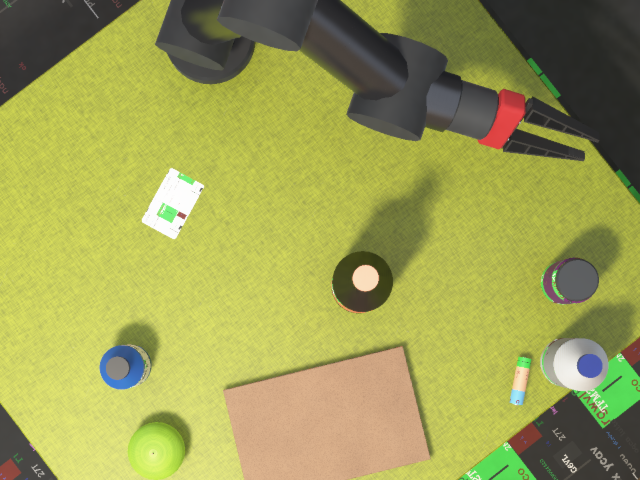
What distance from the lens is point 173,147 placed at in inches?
73.67

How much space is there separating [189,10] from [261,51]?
22.7 cm

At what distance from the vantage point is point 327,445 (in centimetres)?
182.4

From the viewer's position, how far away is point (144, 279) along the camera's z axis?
1859 millimetres

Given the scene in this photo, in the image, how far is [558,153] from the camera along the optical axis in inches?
66.86

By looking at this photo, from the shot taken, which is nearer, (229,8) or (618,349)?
(229,8)

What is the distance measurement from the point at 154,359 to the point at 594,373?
600 mm

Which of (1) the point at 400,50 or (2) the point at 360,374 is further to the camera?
(2) the point at 360,374

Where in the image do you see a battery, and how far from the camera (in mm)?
(520, 380), 1831 mm

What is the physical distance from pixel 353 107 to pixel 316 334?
1.237 ft

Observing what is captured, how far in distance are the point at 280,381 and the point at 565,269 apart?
41.4cm

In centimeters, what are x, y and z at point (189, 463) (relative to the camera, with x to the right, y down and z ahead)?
(-18.0, 30.8, 184.3)

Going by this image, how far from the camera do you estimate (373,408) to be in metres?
1.827

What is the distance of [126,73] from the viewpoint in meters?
1.878

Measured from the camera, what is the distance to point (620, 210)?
6.118 feet

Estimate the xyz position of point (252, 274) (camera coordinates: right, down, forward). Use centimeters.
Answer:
(-9.4, 4.8, 186.0)

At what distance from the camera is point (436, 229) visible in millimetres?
1863

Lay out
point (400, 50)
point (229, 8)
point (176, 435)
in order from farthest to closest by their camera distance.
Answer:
point (176, 435) → point (400, 50) → point (229, 8)
